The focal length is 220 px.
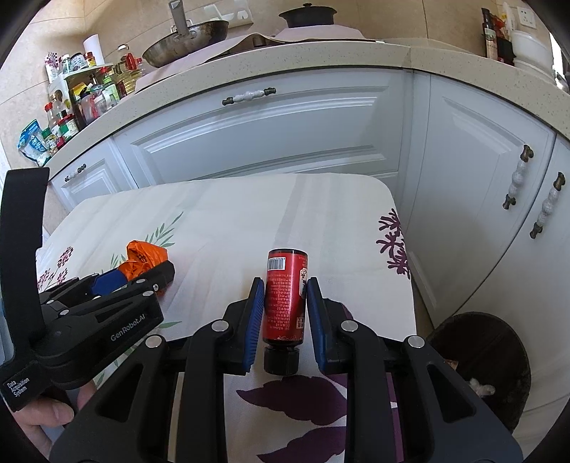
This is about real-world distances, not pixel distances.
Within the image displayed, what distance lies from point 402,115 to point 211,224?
54.9cm

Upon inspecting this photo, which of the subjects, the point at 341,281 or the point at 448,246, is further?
the point at 448,246

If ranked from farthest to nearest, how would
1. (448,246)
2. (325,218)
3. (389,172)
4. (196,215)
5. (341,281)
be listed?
(389,172) → (448,246) → (196,215) → (325,218) → (341,281)

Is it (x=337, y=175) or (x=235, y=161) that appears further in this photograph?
(x=235, y=161)

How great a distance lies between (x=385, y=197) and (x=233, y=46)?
1.522ft

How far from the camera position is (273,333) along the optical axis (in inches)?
4.05

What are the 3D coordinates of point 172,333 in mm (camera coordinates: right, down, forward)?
(-85, 78, 139)

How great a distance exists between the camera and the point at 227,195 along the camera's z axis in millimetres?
262

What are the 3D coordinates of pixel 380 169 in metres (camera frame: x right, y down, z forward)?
(0.278, -0.182, 0.583)

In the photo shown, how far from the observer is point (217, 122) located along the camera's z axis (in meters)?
0.452

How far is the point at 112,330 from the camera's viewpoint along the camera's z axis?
72 mm

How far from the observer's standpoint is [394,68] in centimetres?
37.0

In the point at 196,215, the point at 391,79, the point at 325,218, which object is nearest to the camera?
the point at 325,218

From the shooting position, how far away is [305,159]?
1.793 feet

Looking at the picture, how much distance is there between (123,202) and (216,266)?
0.290 metres

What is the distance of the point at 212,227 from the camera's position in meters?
0.222

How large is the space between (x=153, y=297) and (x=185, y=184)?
248mm

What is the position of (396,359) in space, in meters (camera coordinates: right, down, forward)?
(0.040, 0.046, 0.062)

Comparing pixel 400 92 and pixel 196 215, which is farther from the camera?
pixel 400 92

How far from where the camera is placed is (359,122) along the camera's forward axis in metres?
0.480

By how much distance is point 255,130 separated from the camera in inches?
18.81

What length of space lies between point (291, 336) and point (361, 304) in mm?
58

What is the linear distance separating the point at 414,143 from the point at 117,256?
700mm
